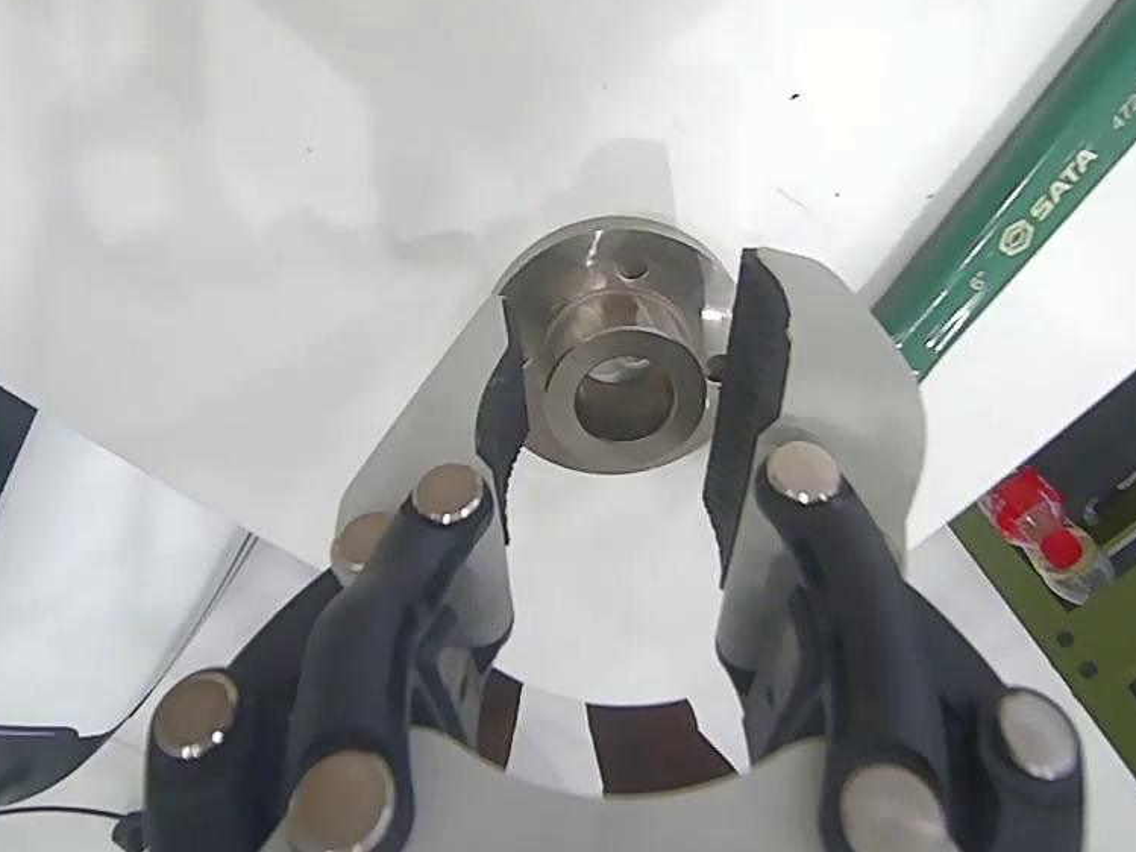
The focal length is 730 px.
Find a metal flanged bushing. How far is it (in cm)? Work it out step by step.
Position in the image: (624, 308)
Edges: (605, 221), (647, 467)
Span in the image = sqrt((647 - 605)^2 + (467 - 221)^2) = 250 px
Real span ≈ 4.3 cm
Depth = focal length * real span / span in the image = 730 * 4.3 / 250 = 12.6 cm
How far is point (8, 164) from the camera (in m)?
0.133
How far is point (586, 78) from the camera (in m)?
0.135
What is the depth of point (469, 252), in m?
0.148
